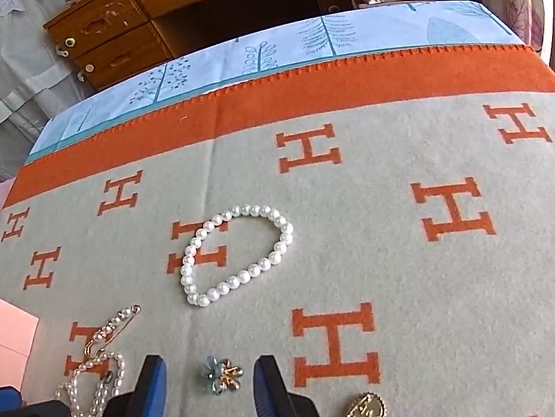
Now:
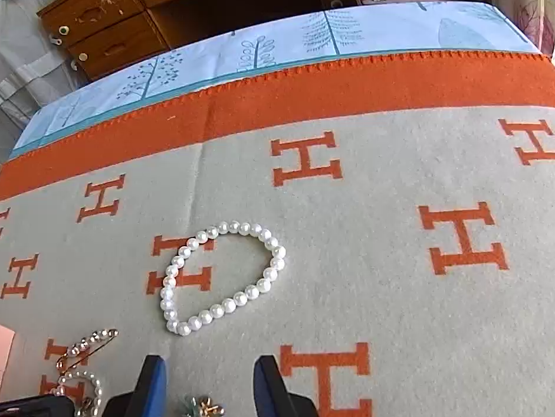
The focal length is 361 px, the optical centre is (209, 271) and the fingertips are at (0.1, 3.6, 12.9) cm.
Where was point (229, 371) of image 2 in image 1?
[245, 336]
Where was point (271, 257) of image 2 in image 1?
[281, 233]
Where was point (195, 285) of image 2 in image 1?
[212, 262]
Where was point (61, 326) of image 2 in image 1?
[84, 309]
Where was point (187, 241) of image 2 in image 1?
[203, 224]
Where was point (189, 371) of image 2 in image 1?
[209, 338]
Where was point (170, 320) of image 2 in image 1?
[190, 294]
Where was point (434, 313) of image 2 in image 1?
[429, 274]
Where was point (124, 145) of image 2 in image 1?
[139, 144]
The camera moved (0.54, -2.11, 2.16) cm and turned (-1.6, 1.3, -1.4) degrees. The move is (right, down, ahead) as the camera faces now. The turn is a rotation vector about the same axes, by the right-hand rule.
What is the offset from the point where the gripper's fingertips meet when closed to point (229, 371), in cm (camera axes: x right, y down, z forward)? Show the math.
Match in image 1: (245, 336)
Lens distortion: small
Corrected for the turn = (245, 336) rotated by (1.6, -1.3, 1.4) degrees = (235, 326)
Parallax in y = 326 - 371 = -45 px
Pixels from centre = 326 - 271 = 55 px
Depth = (focal length * move down - pixels from centre * move ahead) / parallax = (361 * (-2.11) - 55 * 2.16) / (-45) = (-761.71 - 118.8) / (-45) = -880.51 / (-45) = 19.6 cm
Right of the camera: about 1.1 cm
Down from the camera: about 5.6 cm
Offset = (right, down, depth) - fingertips = (1.1, 5.6, 19.6) - (0.1, 3.6, 12.9) = (1.0, 2.0, 6.7) cm
Would closing now pinch that exact spot? no
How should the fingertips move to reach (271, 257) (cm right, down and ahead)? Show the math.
Match in image 1: (281, 233)
Lens distortion: small
Corrected for the turn = (281, 233) rotated by (1.6, -1.3, 1.4) degrees = (274, 225)
Parallax in y = 225 - 257 = -32 px
Pixels from centre = 225 - 271 = -46 px
Depth = (focal length * move down - pixels from centre * move ahead) / parallax = (361 * (-2.11) - (-46) * 2.16) / (-32) = (-761.71 - (-99.36)) / (-32) = -662.35 / (-32) = 20.7 cm
Right of the camera = (x - centre x) * depth / focal length = (271 - 209) * 20.7 / 361 = 3.6 cm
Down from the camera = (y - centre y) * depth / focal length = (257 - 271) * 20.7 / 361 = -0.8 cm
Offset = (right, down, depth) - fingertips = (3.6, -0.8, 20.7) - (0.1, 3.6, 12.9) = (3.5, -4.4, 7.8) cm
Would closing now pinch that exact spot? no
